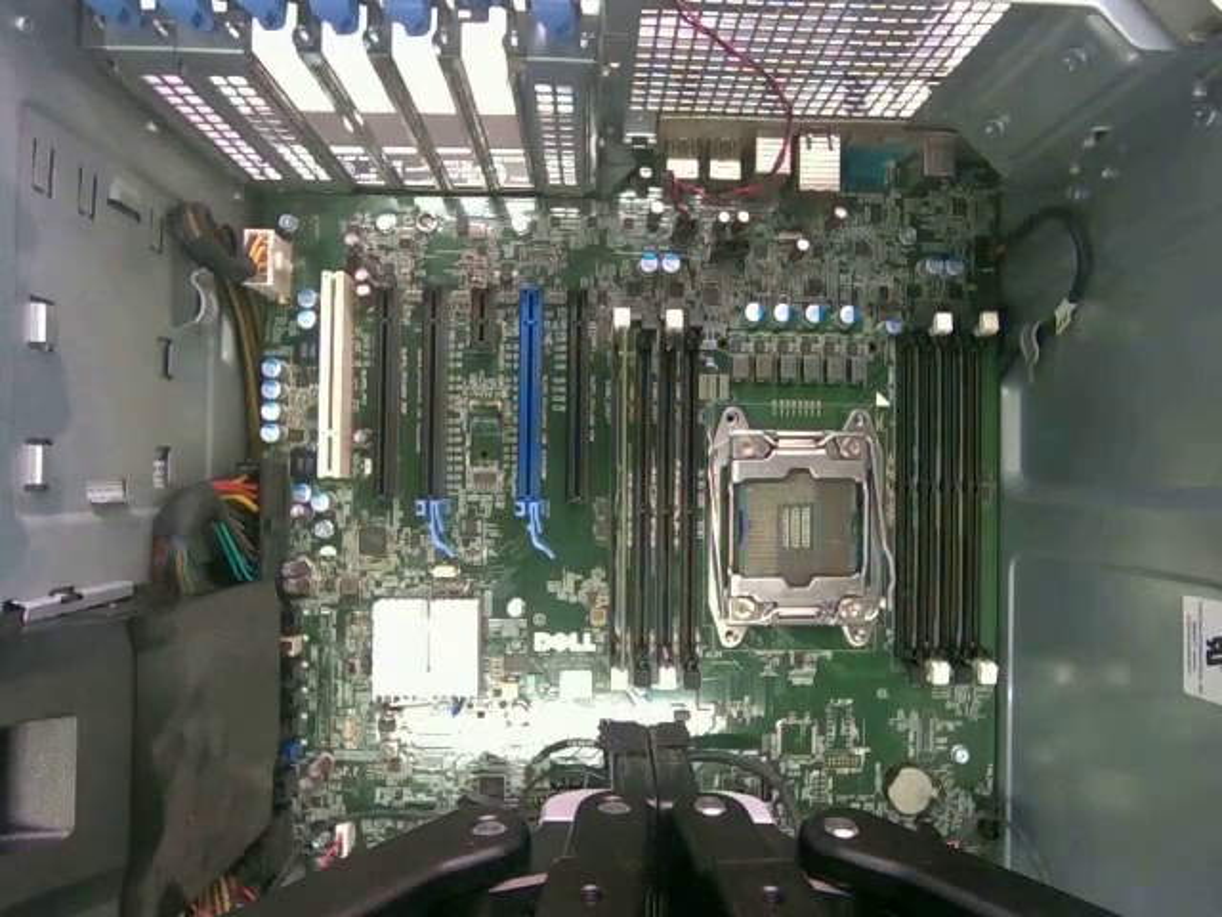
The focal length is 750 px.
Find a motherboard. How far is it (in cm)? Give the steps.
Location: (642, 457)
Endpoints: (289, 511), (995, 511)
Apparent size = 995 - 289 = 706 px
Actual size ~ 30.5 cm
Distance = focal length * actual size / apparent size = 750 * 30.5 / 706 = 32.4 cm
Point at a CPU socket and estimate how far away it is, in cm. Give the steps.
Location: (799, 554)
Endpoints: (798, 433), (801, 624)
Apparent size = sqrt((801 - 798)**2 + (624 - 433)**2) = 191 px
Actual size ~ 8.2 cm
Distance = focal length * actual size / apparent size = 750 * 8.2 / 191 = 32.2 cm
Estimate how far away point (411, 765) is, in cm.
32.2
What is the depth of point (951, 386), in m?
0.33
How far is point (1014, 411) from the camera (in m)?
0.33
